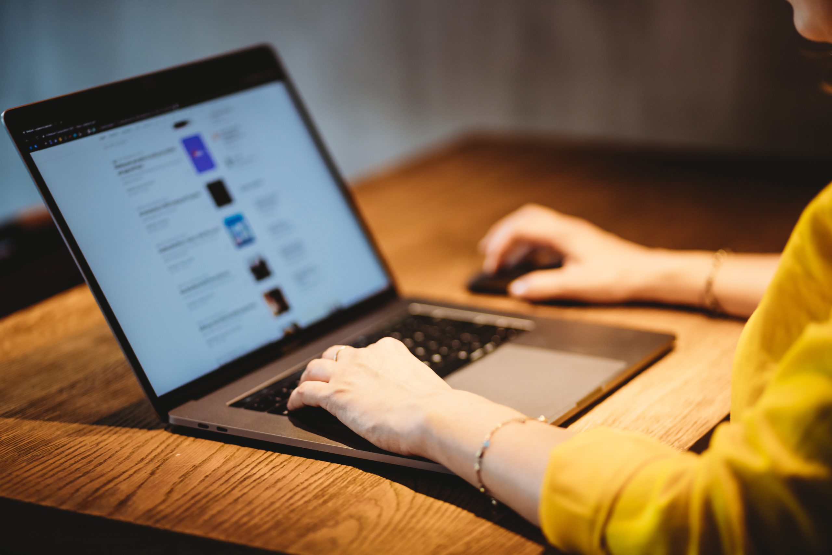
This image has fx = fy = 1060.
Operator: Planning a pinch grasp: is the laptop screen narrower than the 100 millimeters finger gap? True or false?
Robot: false
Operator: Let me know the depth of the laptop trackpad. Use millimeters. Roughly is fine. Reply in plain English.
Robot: The laptop trackpad sits 794 millimeters from the camera.
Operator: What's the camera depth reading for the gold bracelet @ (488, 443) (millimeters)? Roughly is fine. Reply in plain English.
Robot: The z-distance from the camera to the gold bracelet @ (488, 443) is 672 millimeters.
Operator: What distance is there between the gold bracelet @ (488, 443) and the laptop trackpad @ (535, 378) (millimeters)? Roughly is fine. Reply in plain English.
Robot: Measured point to point, the gold bracelet @ (488, 443) and the laptop trackpad @ (535, 378) are 132 millimeters apart.
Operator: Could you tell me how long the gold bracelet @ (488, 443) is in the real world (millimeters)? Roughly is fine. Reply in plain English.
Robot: The longest side of the gold bracelet @ (488, 443) is approximately 53 millimeters.
